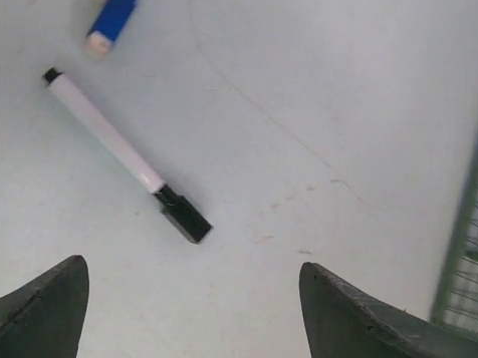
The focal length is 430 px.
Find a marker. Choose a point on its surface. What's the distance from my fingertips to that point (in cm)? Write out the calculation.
Where the fingertips would meet: pixel (191, 274), depth ≈ 14.9 cm
Marker: pixel (180, 212), depth ≈ 21.0 cm
Ahead = object depth − fingertip depth = 21.0 − 14.9 = 6.1 cm
Right of the fingertips ≈ -0.6 cm
Down from the fingertips ≈ -2.3 cm
Total distance = √(ahead² + right² + down²) = √(6.1² + (-0.6)² + (-2.3)²) = 6.5 cm
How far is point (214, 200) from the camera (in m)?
0.23
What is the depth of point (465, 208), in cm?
30.5
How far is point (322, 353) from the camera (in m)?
0.12
